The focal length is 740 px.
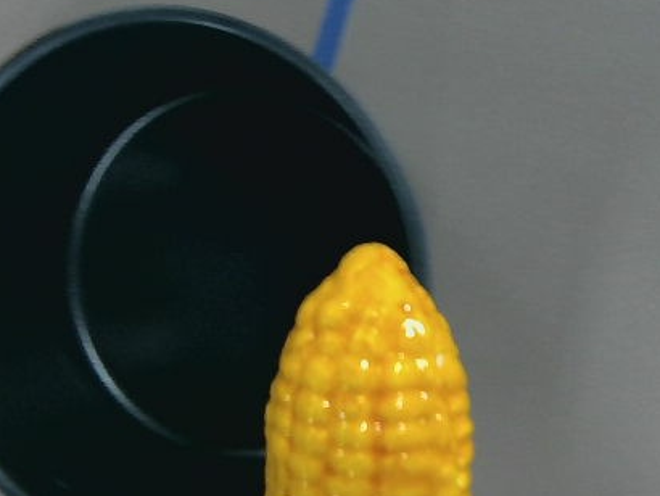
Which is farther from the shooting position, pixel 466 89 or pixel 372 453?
pixel 466 89

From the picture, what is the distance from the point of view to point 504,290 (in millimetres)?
295

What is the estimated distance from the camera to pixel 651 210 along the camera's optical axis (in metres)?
0.283

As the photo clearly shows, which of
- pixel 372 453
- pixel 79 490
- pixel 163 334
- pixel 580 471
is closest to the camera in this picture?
pixel 372 453

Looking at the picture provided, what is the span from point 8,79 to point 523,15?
0.191 meters

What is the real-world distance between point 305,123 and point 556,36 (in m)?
0.103

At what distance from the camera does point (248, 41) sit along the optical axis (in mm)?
221

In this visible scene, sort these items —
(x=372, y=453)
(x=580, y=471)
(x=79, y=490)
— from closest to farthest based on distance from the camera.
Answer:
(x=372, y=453) < (x=79, y=490) < (x=580, y=471)

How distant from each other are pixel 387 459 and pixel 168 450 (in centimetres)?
20.0

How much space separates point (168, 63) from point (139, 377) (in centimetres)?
13.6

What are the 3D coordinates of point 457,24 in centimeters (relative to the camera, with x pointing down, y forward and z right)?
(-8.8, 29.4, 5.0)

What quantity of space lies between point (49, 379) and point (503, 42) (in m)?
0.226

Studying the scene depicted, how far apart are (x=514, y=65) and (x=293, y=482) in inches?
8.14

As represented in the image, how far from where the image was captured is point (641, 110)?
0.283 m

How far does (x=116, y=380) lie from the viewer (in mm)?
322

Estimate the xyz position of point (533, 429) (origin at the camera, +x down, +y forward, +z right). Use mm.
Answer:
(70, 295, 79)

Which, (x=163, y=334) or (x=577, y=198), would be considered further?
(x=163, y=334)

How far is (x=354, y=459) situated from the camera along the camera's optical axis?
131 millimetres

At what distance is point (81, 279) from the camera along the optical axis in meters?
0.325

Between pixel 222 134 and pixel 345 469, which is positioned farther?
pixel 222 134

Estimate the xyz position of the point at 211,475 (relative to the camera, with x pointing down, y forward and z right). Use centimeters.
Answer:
(9.1, 29.8, -4.8)

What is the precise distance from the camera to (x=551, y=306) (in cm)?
29.2

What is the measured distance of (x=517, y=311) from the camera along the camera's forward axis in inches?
11.58
